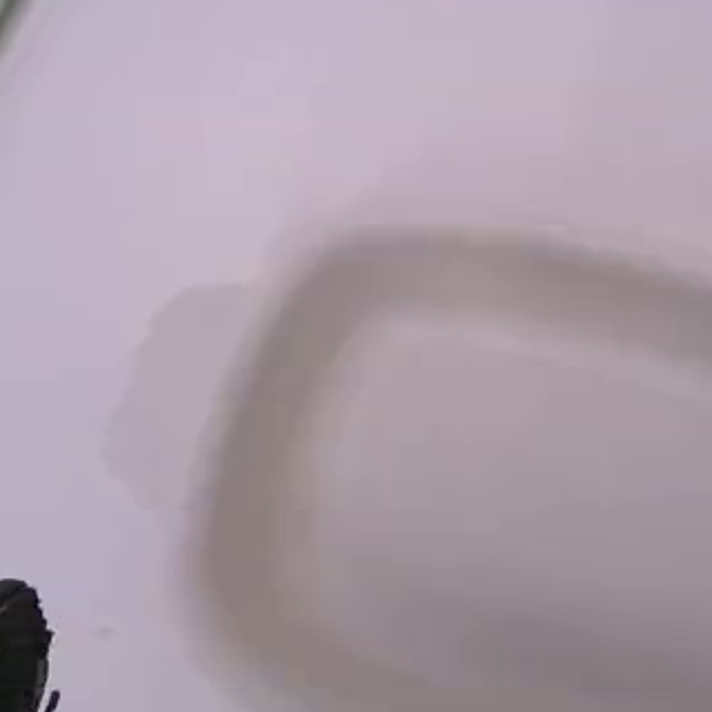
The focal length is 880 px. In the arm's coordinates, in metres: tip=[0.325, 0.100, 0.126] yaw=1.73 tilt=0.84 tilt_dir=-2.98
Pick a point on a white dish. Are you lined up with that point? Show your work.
White dish: at (564, 277)
Going straight down, the gripper lands at: (472, 646)
Gap right in the picture ≈ 0.029 m
Gap up in the picture ≈ 0.102 m
Picture right, in the arm's axes = (cos(yaw), sin(yaw)) = (cos(1.73), sin(1.73)) = (-0.159, 0.987)
Picture up, in the arm's axes = (-sin(yaw), cos(yaw)) = (-0.987, -0.159)
Move = gap right · picture right + gap up · picture up = 0.029 · (-0.159, 0.987) + 0.102 · (-0.987, -0.159) = (-0.105, 0.012) m
Target = tip + move = (0.325, 0.100) + (-0.105, 0.012) = (0.220, 0.112) m
Length of the move = √((-0.105)² + 0.012²) = 0.106 m
Lined up (within 0.02 m)? 0.106 ≥ 0.02, so no
